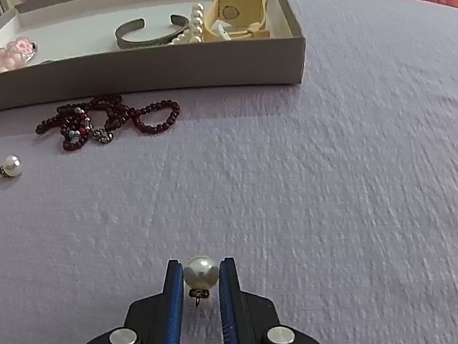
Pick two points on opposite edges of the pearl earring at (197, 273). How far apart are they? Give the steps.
Physical size ≈ 1.2 cm
Edge pixels: (188, 263), (210, 289)
Size in pixels = √((210 - 188)² + (289 - 263)²) = 34 px
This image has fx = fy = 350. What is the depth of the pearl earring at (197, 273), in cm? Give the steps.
Distance = focal length × physical size / size in pixels = 350 × 1.2 / 34 = 12.4 cm
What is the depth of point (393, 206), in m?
0.144
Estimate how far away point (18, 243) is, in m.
0.152
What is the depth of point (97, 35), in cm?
30.1
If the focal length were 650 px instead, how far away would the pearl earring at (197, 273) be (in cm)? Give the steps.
Distance = focal length × physical size / size in pixels = 650 × 1.2 / 34 = 22.9 cm
